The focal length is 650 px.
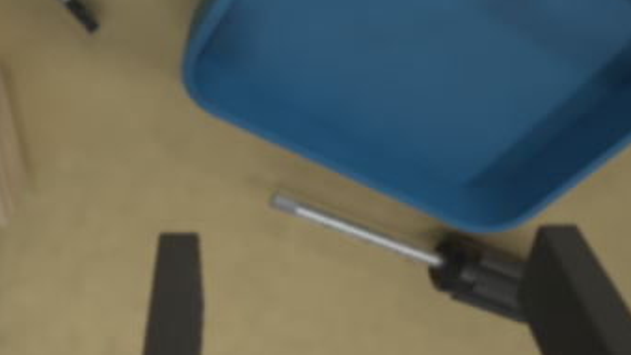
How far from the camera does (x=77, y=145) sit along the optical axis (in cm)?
24.2

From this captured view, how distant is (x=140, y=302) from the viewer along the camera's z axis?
1.035 feet

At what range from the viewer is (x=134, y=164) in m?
0.25

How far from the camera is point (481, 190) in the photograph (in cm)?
25.7

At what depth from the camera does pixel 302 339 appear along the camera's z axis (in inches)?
13.39

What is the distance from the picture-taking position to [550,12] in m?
0.20

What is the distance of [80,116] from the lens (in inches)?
9.14

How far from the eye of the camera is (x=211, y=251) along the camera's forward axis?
289 millimetres

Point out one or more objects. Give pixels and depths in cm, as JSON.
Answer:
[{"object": "screwdriver", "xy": [449, 262], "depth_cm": 27.1}, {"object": "tray", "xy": [440, 21], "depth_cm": 20.6}]
